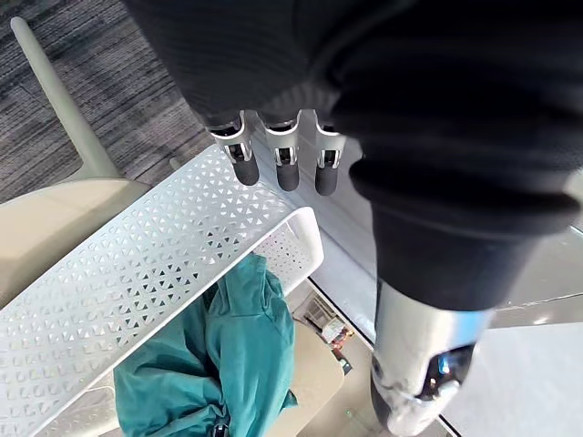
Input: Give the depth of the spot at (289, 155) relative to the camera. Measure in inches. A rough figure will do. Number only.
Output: 6
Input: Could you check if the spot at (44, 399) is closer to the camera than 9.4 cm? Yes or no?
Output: no
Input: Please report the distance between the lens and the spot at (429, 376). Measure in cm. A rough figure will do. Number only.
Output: 8
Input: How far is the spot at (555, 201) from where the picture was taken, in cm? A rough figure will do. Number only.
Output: 4
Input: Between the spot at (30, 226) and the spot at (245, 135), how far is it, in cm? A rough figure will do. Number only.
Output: 26
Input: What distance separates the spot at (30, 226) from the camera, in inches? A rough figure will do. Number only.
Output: 10
